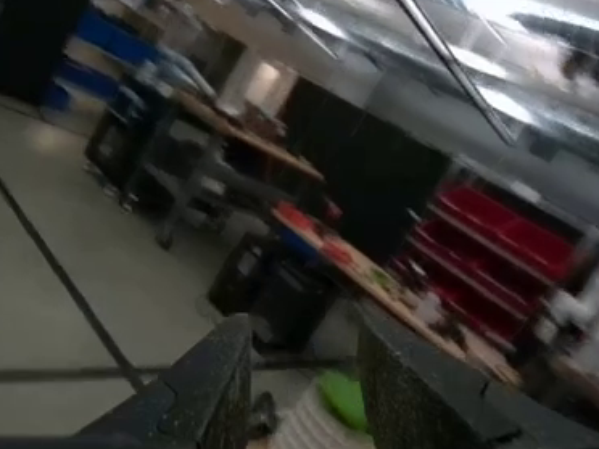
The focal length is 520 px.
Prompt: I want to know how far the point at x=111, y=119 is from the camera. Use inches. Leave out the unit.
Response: 178.9

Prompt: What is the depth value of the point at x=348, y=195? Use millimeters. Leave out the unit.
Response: 5184

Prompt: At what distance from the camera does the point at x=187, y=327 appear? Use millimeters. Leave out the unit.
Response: 2976

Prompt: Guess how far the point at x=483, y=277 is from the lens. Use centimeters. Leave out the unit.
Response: 458.4

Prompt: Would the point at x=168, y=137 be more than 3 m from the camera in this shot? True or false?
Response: True.

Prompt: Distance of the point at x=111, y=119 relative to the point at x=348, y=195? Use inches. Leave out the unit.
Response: 91.2

